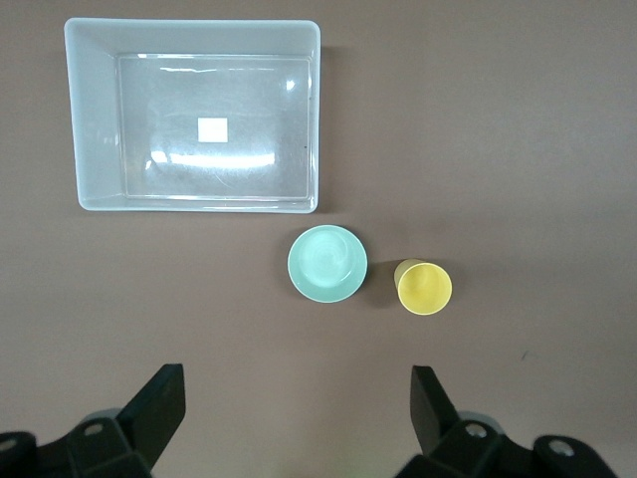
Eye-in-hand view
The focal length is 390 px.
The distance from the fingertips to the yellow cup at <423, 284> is 17.3 in.
